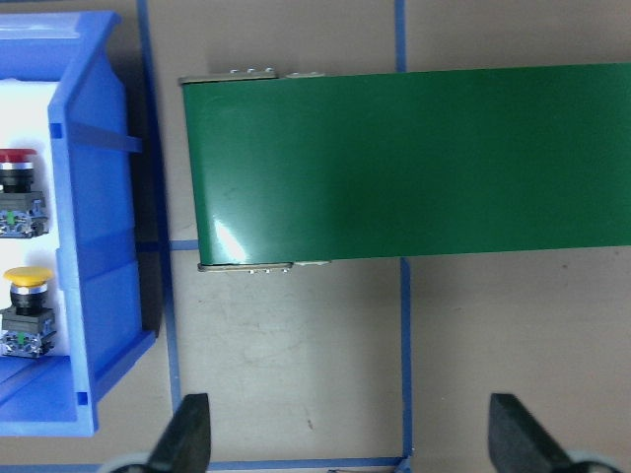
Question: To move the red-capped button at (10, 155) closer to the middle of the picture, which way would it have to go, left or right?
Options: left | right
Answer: right

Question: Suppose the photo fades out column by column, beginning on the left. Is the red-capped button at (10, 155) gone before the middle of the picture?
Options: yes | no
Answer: yes

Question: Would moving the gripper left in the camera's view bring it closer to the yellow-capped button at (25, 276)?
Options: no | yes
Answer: yes

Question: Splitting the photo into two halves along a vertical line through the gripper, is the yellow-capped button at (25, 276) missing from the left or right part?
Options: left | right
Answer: right

